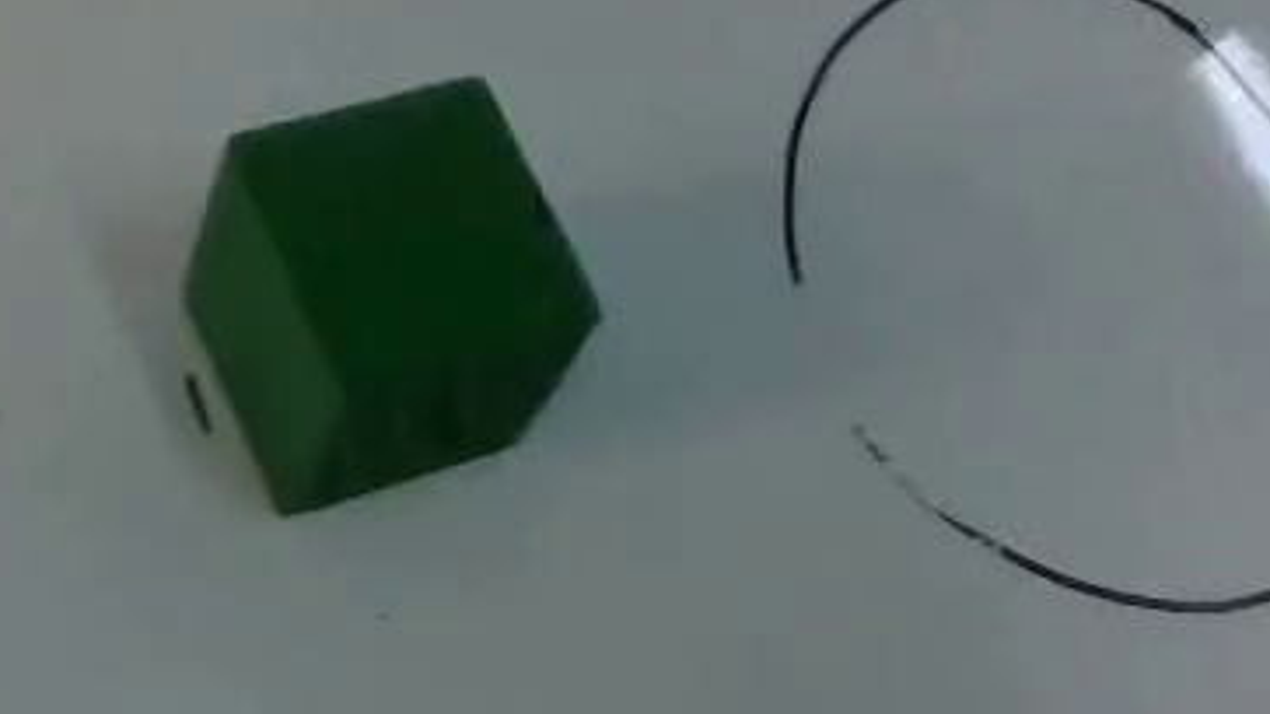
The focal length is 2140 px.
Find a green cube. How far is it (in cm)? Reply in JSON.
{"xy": [393, 295], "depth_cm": 34.7}
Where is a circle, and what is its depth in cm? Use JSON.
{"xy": [1110, 285], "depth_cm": 45.5}
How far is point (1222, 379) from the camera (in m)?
0.452
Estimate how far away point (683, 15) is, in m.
0.456
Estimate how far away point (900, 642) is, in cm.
40.9
